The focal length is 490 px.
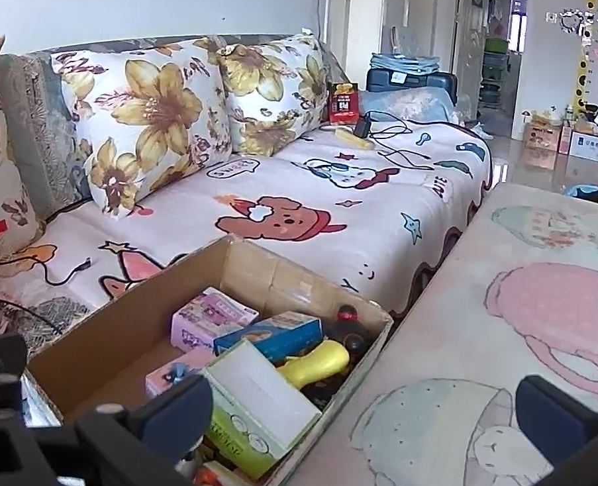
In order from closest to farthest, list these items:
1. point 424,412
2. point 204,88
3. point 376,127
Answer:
1. point 424,412
2. point 204,88
3. point 376,127

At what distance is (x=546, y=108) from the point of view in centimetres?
358.8

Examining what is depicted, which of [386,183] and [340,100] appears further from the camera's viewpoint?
[340,100]

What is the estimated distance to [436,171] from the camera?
1.365 metres

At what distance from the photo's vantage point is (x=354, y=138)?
1598mm

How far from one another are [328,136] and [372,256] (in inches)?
33.82

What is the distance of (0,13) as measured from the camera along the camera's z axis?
86.4cm

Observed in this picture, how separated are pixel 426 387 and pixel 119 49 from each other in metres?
1.020

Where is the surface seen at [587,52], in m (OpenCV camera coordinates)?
(2.234, -1.562, 3.248)

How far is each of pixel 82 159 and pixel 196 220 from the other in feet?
0.931

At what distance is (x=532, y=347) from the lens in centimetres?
47.7

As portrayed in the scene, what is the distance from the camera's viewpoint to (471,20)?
4.057 meters

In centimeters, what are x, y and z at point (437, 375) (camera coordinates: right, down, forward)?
(12.8, 12.4, 44.0)

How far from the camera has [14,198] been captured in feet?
2.492

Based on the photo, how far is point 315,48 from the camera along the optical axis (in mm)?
1567

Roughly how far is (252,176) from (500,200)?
59.7 centimetres

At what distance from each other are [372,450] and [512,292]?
33.0 centimetres

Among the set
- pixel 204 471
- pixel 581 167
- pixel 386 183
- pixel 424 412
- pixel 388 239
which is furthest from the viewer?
pixel 581 167

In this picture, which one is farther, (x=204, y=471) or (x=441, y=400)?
(x=441, y=400)

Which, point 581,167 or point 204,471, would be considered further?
point 581,167

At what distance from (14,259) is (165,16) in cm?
94.3

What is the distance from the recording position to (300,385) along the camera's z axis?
0.393 meters

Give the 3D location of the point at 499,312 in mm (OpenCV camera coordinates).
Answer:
(234, 81, 545)
